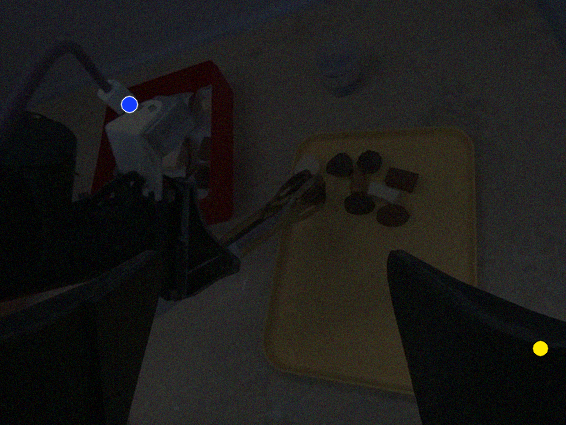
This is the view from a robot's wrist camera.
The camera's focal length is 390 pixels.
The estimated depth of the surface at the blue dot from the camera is 28.8 centimeters.
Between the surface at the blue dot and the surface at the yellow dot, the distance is 29.4 centimeters.
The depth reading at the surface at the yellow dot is 6.3 centimeters.
